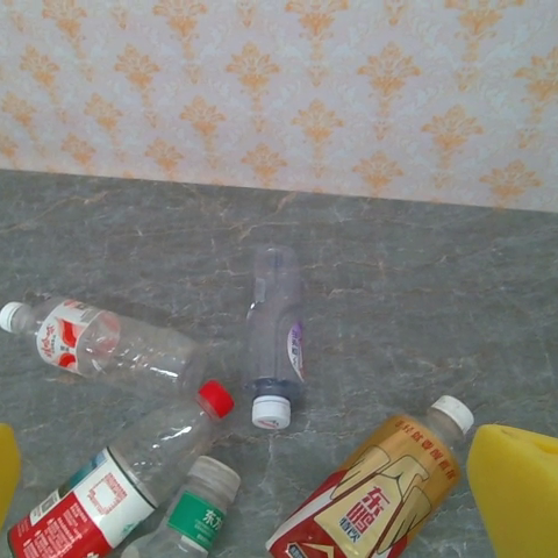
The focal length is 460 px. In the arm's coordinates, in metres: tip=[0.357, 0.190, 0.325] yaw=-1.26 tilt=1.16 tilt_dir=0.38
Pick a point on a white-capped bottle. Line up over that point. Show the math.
White-capped bottle: pixel (91, 342)
Where the gripper would land: below the image
Error right in the image ~ -0.180 m
Error up in the image ~ 0.189 m
Image right, in the arm's axes = (cos(yaw), sin(yaw)) = (cos(-1.26), sin(-1.26)) = (0.306, -0.952)
Image up, in the arm's axes = (-sin(yaw), cos(yaw)) = (0.952, 0.306)
Move = error right * image right + error up * image up = -0.180 * (0.306, -0.952) + 0.189 * (0.952, 0.306) = (0.125, 0.229) m
New position = tip + move = (0.357, 0.190) + (0.125, 0.229) = (0.482, 0.419) m
Length of the move = sqrt(0.125**2 + 0.229**2) = 0.261 m
Lined up to begin with (within 0.02 m)? 0.261 >= 0.02, so no
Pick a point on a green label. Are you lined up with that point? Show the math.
Green label: pixel (197, 520)
Where the gripper would land: below the image
Error right in the image ~ -0.075 m
Error up in the image ~ 0.042 m
Image right, in the arm's axes = (cos(yaw), sin(yaw)) = (cos(-1.26), sin(-1.26)) = (0.306, -0.952)
Image up, in the arm's axes = (-sin(yaw), cos(yaw)) = (0.952, 0.306)
Move = error right * image right + error up * image up = -0.075 * (0.306, -0.952) + 0.042 * (0.952, 0.306) = (0.017, 0.084) m
New position = tip + move = (0.357, 0.190) + (0.017, 0.084) = (0.374, 0.274) m
Length of the move = sqrt(0.017**2 + 0.084**2) = 0.086 m
Lined up (within 0.02 m)? 0.086 >= 0.02, so no
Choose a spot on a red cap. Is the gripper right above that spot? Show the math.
Red cap: pixel (212, 392)
Where the gripper would land: below the image
Error right in the image ~ -0.068 m
Error up in the image ~ 0.141 m
Image right, in the arm's axes = (cos(yaw), sin(yaw)) = (cos(-1.26), sin(-1.26)) = (0.306, -0.952)
Image up, in the arm's axes = (-sin(yaw), cos(yaw)) = (0.952, 0.306)
Move = error right * image right + error up * image up = -0.068 * (0.306, -0.952) + 0.141 * (0.952, 0.306) = (0.113, 0.108) m
New position = tip + move = (0.357, 0.190) + (0.113, 0.108) = (0.470, 0.298) m
Length of the move = sqrt(0.113**2 + 0.108**2) = 0.156 m
Lined up (within 0.02 m)? 0.156 >= 0.02, so no
